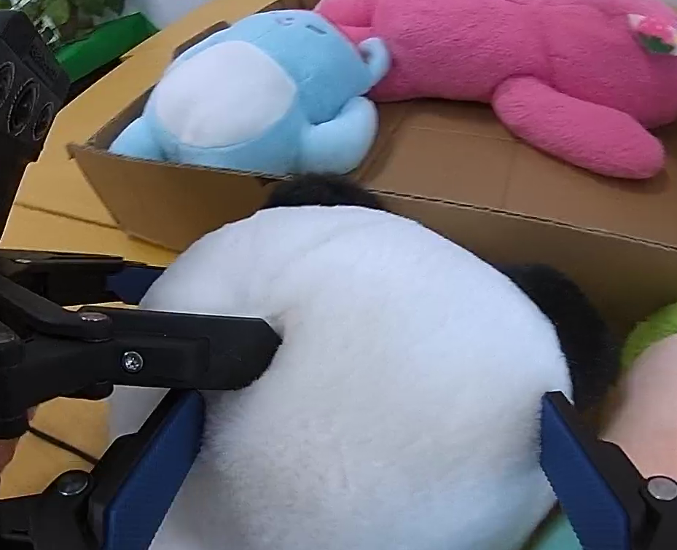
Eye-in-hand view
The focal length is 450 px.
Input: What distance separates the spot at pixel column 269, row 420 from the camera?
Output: about 10.7 centimetres
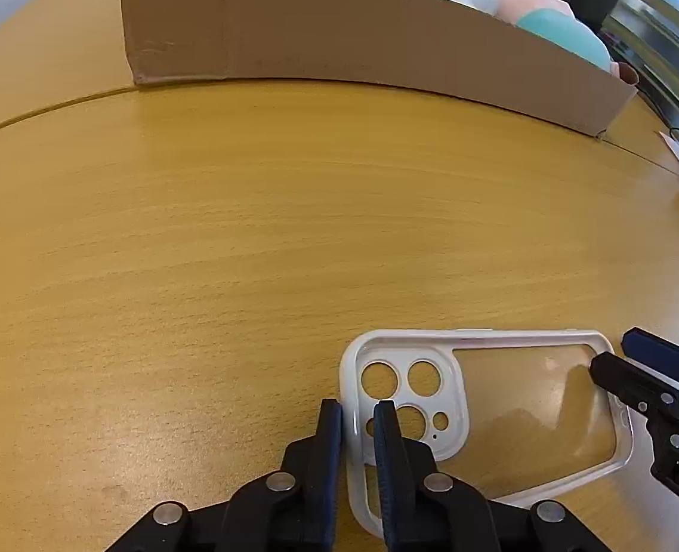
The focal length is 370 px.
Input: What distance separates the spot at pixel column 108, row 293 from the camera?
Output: about 12.8 centimetres
